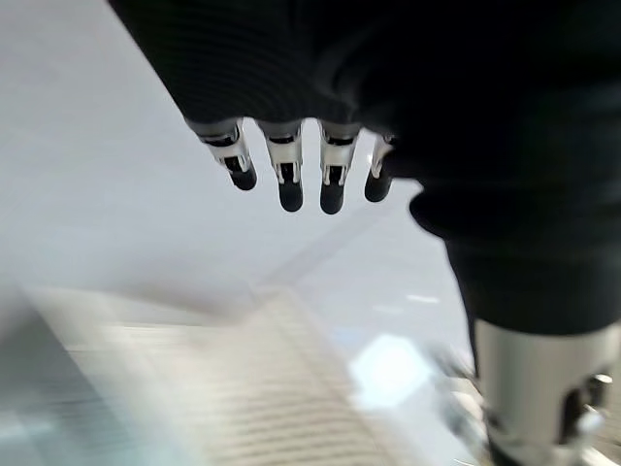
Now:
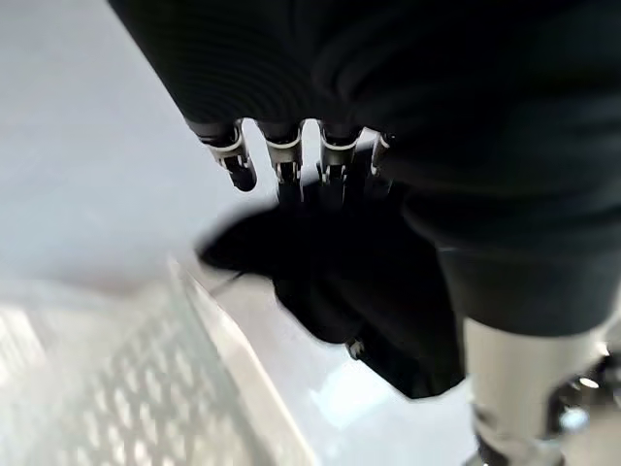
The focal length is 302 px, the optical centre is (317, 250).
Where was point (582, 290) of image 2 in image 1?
on the gripper
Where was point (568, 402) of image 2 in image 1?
on the gripper
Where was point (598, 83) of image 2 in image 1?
on the gripper
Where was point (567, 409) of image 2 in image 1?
on the gripper
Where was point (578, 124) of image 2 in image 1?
on the gripper
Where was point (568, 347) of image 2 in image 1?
on the gripper
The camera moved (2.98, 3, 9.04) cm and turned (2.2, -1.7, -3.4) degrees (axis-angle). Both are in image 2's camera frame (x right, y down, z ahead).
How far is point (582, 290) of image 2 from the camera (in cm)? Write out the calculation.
Match in image 1: it moves with the camera, so can't triangulate
Estimated depth ≈ 6.2 cm
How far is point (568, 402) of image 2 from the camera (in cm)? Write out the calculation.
Match in image 1: it moves with the camera, so can't triangulate
Estimated depth ≈ 8.2 cm
